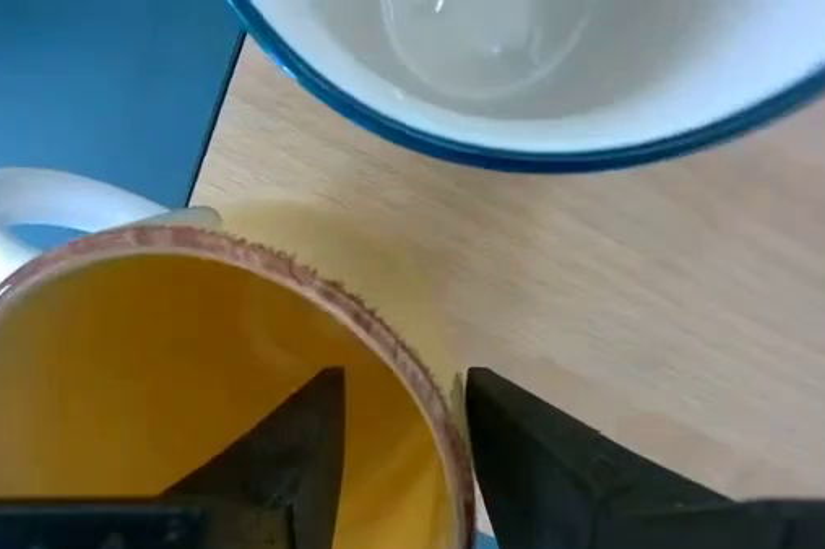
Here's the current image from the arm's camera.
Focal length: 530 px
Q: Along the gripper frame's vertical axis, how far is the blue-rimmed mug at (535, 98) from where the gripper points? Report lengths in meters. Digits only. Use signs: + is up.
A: 0.058
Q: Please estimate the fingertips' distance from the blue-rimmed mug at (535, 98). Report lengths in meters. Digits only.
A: 0.097
